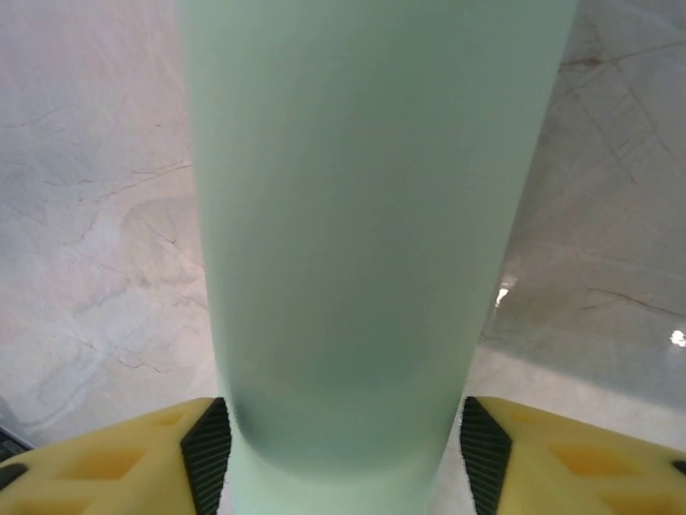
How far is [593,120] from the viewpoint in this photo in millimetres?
76

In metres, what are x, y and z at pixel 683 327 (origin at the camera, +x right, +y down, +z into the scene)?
(0.068, 0.014, 0.083)

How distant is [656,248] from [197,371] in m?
0.162

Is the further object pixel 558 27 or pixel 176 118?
pixel 176 118

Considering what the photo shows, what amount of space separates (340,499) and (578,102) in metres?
0.101

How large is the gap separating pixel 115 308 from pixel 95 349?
44mm

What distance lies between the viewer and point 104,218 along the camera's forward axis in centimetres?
16.2

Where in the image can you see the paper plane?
[364,215]

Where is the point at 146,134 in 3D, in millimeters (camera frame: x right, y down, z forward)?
(-60, -39, 132)

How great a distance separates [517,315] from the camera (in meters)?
0.098

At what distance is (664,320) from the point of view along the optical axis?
0.084 meters

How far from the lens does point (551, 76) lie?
0.227 feet

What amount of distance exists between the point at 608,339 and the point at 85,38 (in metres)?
0.164

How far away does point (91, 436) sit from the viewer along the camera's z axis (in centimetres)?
7.1

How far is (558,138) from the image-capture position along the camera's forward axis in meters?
0.079

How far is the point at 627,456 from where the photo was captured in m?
0.063

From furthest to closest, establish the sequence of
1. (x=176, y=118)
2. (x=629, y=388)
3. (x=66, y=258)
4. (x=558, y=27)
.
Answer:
(x=66, y=258), (x=176, y=118), (x=629, y=388), (x=558, y=27)

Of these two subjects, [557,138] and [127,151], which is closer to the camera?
[557,138]
